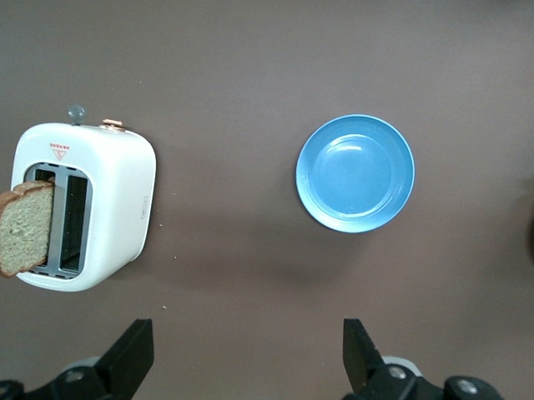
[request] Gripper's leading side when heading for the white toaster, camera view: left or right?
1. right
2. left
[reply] 2
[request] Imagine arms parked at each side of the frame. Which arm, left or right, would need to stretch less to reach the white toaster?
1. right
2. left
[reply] 2
